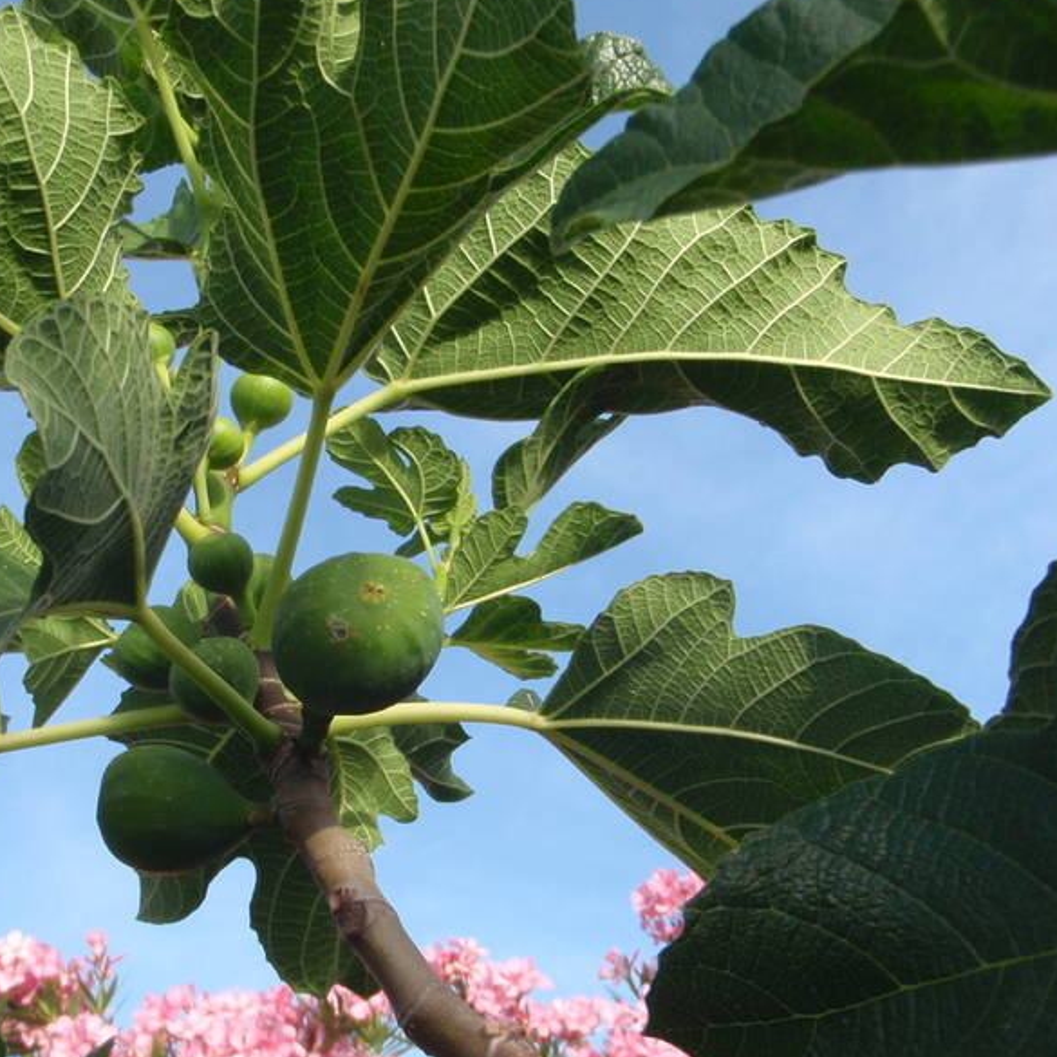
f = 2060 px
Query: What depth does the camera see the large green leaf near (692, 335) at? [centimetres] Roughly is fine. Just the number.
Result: 57
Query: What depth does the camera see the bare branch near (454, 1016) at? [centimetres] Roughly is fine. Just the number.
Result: 47
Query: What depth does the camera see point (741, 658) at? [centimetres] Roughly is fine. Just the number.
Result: 58
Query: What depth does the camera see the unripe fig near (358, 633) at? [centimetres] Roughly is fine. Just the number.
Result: 51
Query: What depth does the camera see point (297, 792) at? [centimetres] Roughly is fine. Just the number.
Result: 54
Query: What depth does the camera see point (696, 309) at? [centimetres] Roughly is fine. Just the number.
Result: 57
